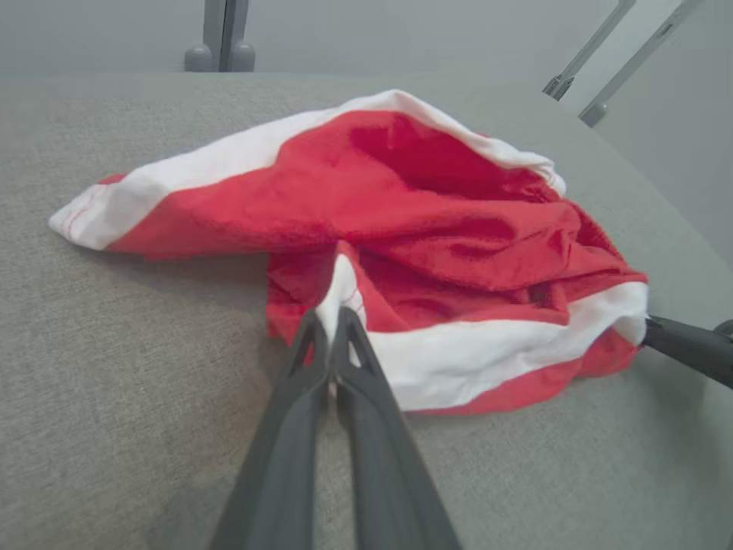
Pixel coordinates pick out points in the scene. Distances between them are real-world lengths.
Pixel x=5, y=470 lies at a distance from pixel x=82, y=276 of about 75 mm.
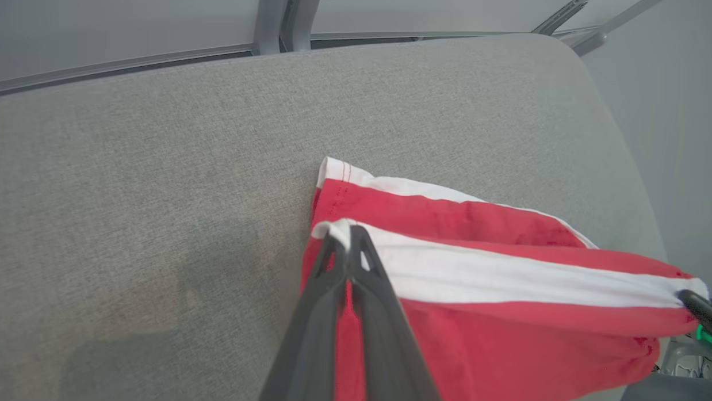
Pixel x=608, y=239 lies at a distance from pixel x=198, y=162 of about 490 mm.
